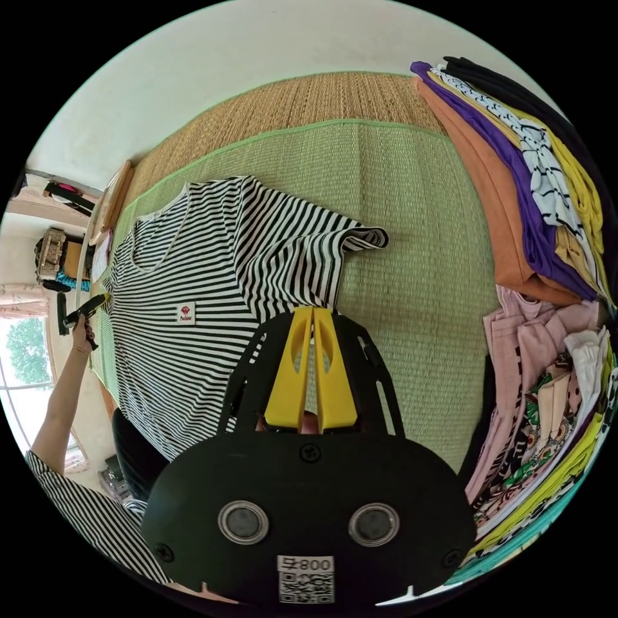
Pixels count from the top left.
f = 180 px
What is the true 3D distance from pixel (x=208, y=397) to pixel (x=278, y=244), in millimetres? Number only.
283
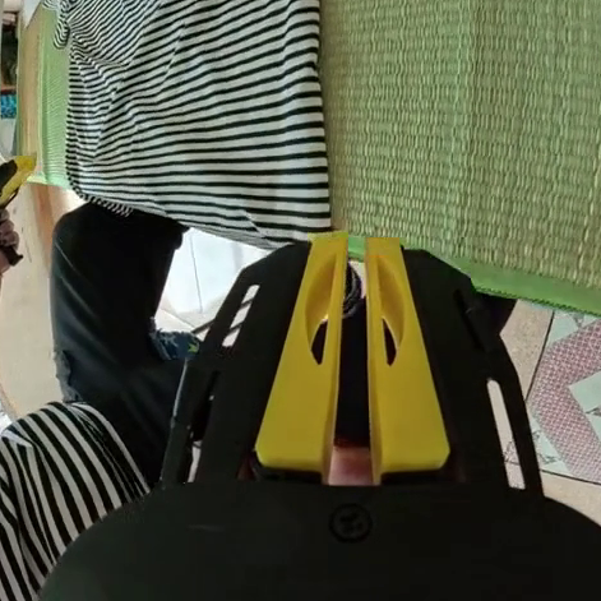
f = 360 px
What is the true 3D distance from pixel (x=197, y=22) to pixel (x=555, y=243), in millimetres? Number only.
422
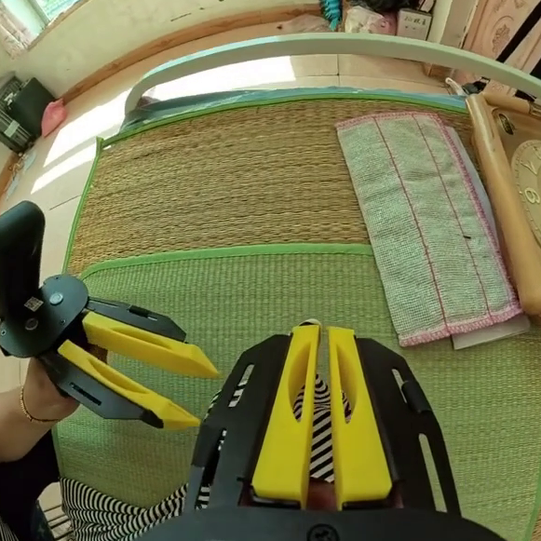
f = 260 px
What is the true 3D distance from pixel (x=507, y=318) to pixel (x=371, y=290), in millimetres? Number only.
203
